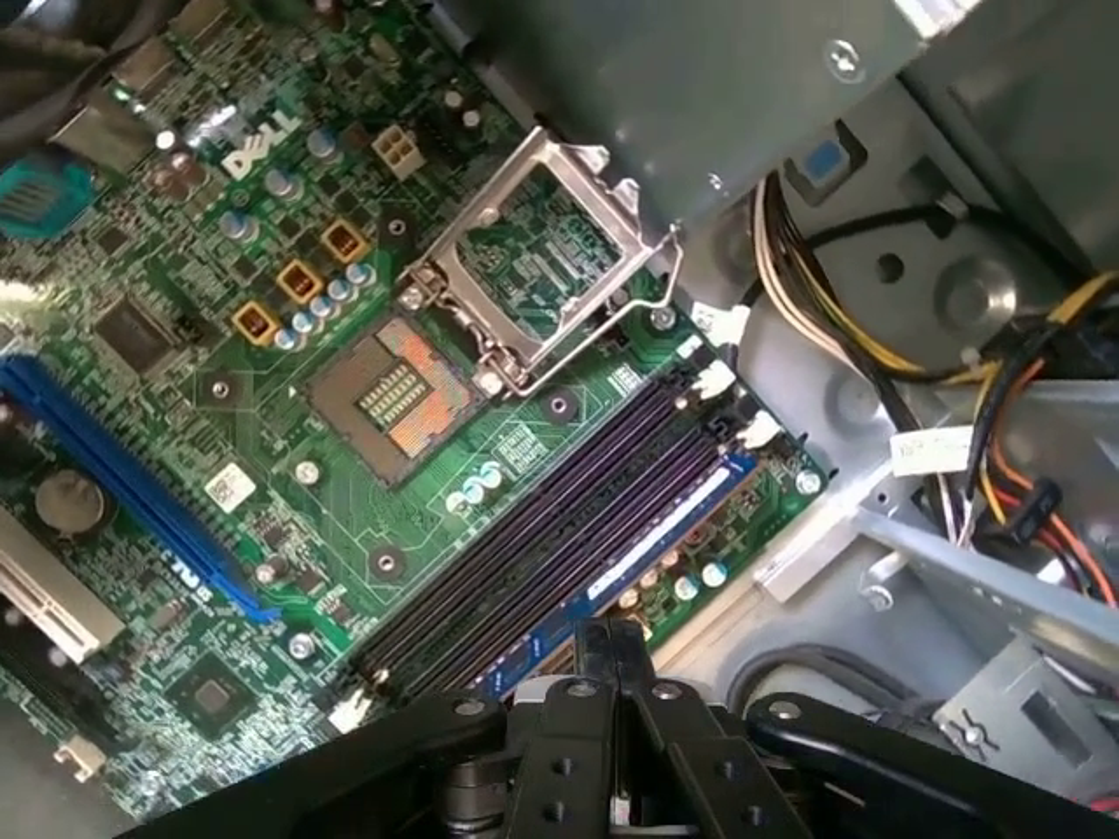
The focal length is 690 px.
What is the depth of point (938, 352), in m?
0.237
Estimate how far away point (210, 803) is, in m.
0.080
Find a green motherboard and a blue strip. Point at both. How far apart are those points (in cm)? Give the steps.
Green motherboard: at (207, 310), depth ≈ 21.4 cm
Blue strip: at (28, 383), depth ≈ 20.2 cm
Gap in the image plane ≈ 5.3 cm
Depth gap = 21.4 - 20.2 = 1.2 cm
Distance = √(gap in the image plane² + depth gap²) = √(5.3² + 1.2²) = 5.4 cm
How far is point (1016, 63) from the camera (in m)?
0.192
